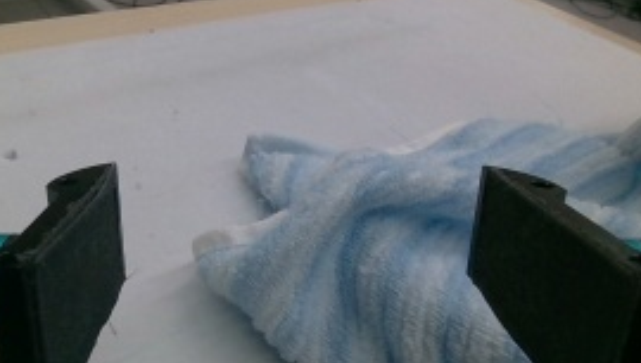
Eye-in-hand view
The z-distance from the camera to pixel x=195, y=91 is 0.286 metres.
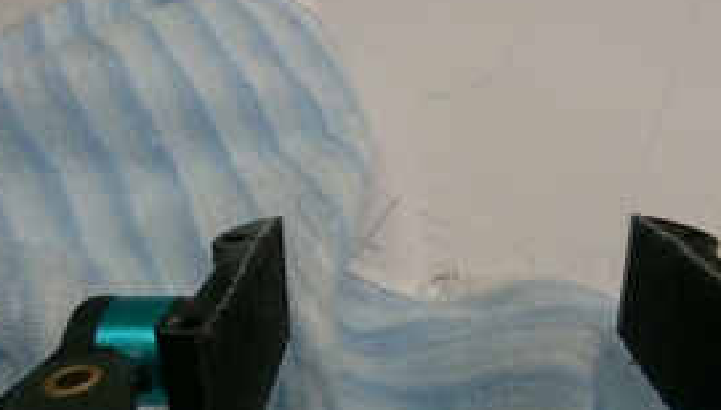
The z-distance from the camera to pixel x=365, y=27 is 0.291 metres.
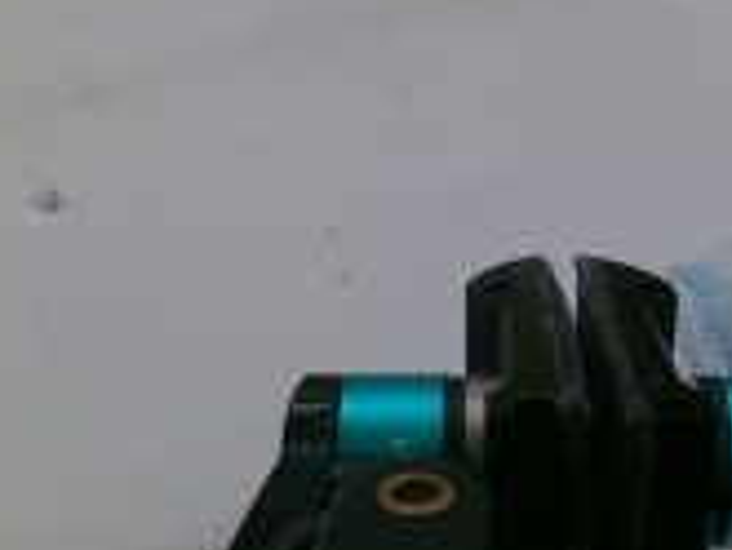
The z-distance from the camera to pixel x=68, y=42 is 0.232 metres.
